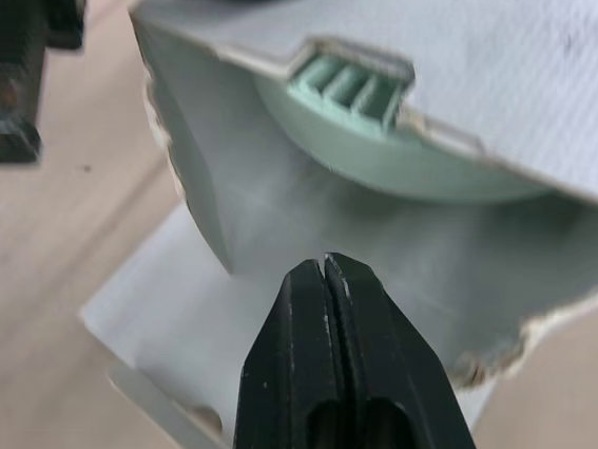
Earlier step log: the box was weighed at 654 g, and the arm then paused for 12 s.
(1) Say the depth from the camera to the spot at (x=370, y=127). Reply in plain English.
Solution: Close to 0.103 meters.
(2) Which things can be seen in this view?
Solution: There are dark gripper fingers, a grey-white piece with torn edges, a rounded pale green slotted object, and a tan surface underneath.
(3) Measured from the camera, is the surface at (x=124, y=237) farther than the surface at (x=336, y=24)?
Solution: yes
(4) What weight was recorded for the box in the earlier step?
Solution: The box was recorded as weighing 654 g.
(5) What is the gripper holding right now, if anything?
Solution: Nothing that can be seen
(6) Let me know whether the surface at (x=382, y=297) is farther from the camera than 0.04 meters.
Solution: yes
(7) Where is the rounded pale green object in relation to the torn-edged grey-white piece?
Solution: The rounded pale green object is tucked under the upper part of the torn-edged grey-white piece.
